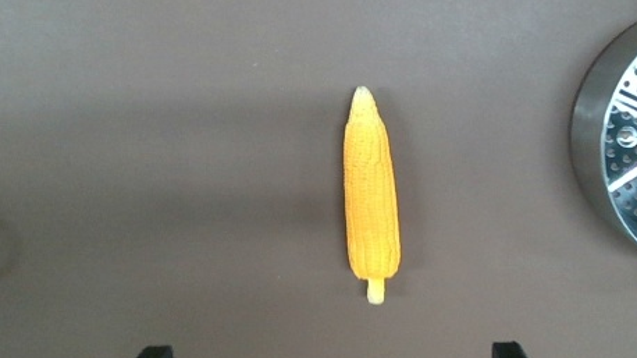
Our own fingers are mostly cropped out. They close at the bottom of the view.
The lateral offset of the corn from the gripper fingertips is 13 millimetres right.
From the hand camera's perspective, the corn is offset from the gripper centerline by 2 millimetres up.
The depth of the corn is 489 millimetres.
